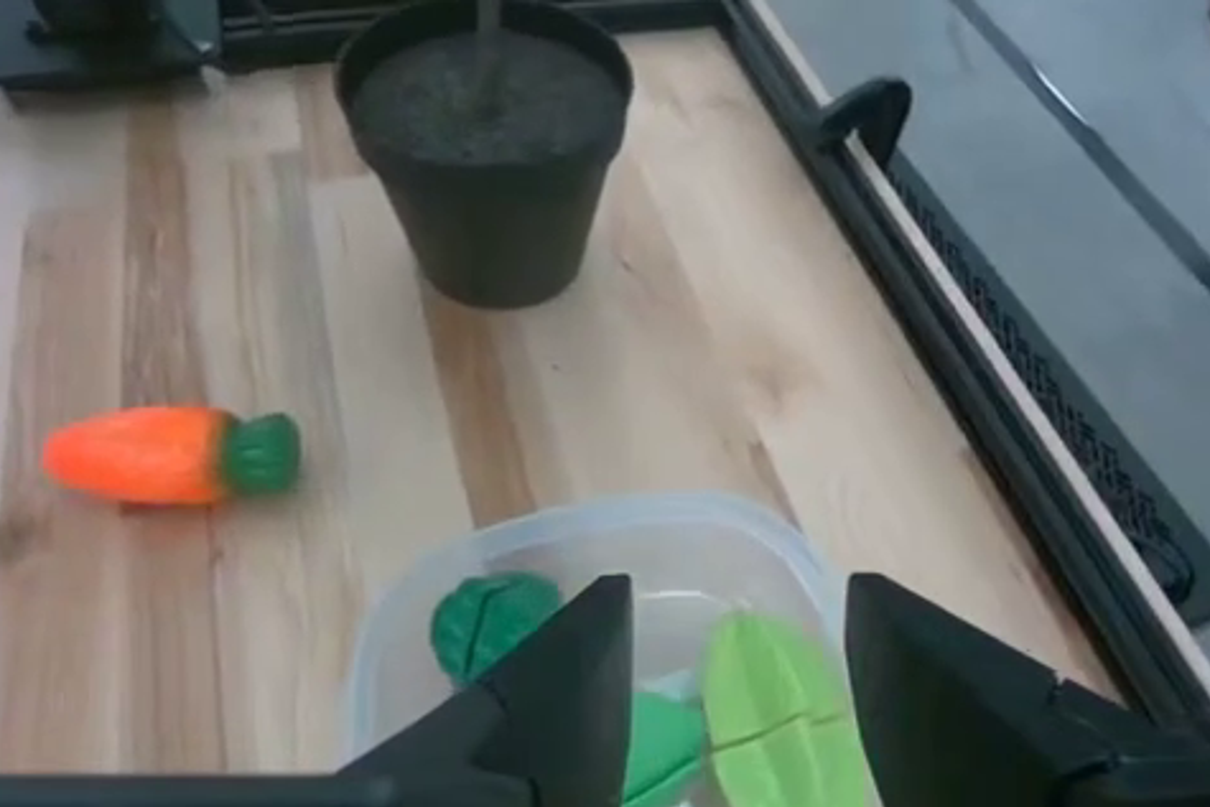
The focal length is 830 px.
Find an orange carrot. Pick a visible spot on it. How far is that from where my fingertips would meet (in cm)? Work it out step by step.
Where the fingertips would meet: pixel (742, 605), depth ~ 10.9 cm
Orange carrot: pixel (164, 456), depth ~ 30.3 cm
Ahead = object depth - fingertip depth = 30.3 - 10.9 = 19.4 cm
Right of the fingertips ~ -19.4 cm
Down from the fingertips ~ -2.1 cm
Distance = sqrt(ahead**2 + right**2 + down**2) = sqrt(19.4**2 + (-19.4)**2 + (-2.1)**2) = 27.5 cm
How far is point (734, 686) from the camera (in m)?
0.271
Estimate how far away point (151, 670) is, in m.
0.294
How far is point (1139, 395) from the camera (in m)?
1.594
